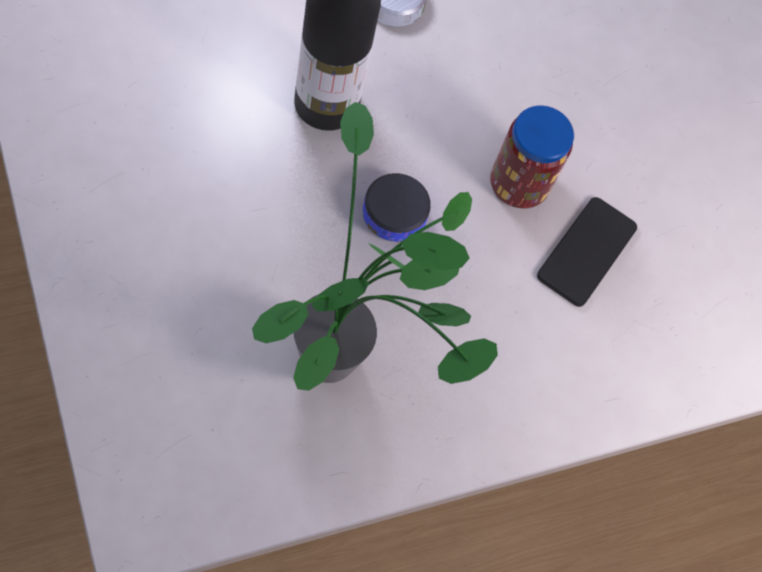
sensor-to-jar at x=532, y=156 distance: 1.56 m
range to the phone at x=586, y=252: 1.66 m
the can at x=396, y=206 range from camera: 1.62 m
depth at the point at x=617, y=225: 1.68 m
the point at x=299, y=295 depth estimate: 1.59 m
camera depth of the point at x=350, y=86: 1.60 m
the point at x=371, y=223 depth (from camera): 1.62 m
